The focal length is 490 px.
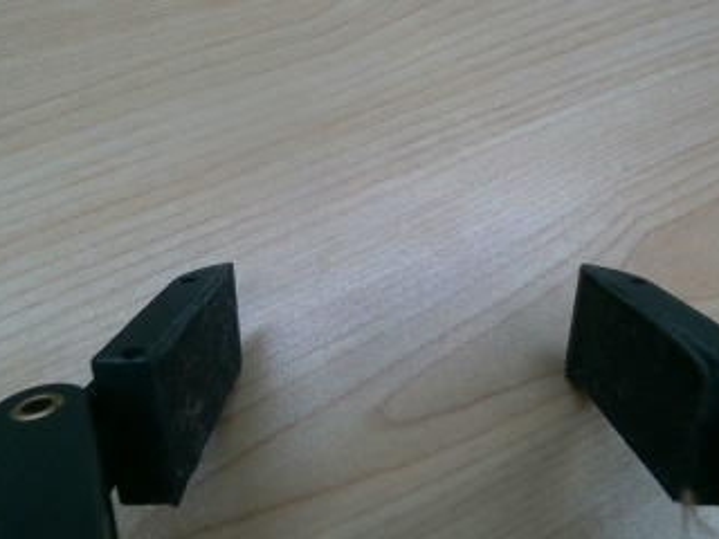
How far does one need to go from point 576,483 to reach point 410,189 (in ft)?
0.260

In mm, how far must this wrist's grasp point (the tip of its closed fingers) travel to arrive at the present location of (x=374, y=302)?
7

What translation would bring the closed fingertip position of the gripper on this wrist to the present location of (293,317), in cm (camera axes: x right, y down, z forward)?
(-2.5, 0.4, 0.2)

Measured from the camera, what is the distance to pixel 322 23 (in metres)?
0.164

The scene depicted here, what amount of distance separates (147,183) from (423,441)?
0.322 ft

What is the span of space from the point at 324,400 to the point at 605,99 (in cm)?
12.2

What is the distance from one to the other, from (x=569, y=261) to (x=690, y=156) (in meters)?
0.053

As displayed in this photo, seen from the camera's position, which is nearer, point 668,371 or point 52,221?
point 668,371

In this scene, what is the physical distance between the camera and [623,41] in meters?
0.160

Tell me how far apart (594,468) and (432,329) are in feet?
0.144

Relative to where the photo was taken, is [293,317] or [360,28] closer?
[293,317]

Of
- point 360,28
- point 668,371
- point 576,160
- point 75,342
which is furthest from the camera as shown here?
point 360,28

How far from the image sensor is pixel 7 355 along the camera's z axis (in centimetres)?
11.1

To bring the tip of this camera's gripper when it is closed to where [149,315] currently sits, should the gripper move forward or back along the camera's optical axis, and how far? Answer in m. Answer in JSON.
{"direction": "back", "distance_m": 0.040}

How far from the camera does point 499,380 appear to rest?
0.108 meters

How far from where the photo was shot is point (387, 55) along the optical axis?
15.7 cm

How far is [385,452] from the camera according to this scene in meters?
0.101

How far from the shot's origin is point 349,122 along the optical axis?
0.143 metres

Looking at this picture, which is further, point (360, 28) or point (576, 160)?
point (360, 28)

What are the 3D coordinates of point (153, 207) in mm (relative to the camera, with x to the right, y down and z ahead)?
(-55, -16, 129)

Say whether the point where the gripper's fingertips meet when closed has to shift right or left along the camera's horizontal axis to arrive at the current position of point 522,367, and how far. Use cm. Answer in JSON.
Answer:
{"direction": "right", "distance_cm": 2.8}

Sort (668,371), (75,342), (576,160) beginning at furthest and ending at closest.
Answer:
(576,160) → (75,342) → (668,371)

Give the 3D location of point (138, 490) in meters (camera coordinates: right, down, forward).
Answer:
(-0.031, 0.031, 0.068)

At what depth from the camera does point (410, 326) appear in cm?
11.4

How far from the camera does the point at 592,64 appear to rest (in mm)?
155

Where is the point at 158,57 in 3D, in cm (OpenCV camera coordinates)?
(-6.5, -6.8, 15.6)

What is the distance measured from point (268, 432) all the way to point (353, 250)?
48mm
